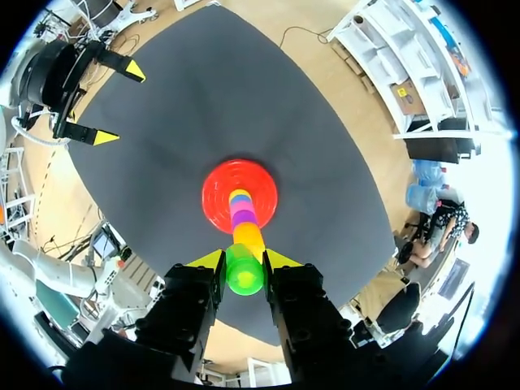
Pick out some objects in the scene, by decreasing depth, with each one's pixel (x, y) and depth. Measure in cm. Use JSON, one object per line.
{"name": "cardboard box", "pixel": [366, 81], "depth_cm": 100.3}
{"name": "cardboard box", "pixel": [356, 68], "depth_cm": 97.8}
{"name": "red plate", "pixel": [250, 176], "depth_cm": 36.8}
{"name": "colorful stacked cup tower", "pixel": [244, 270], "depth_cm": 9.8}

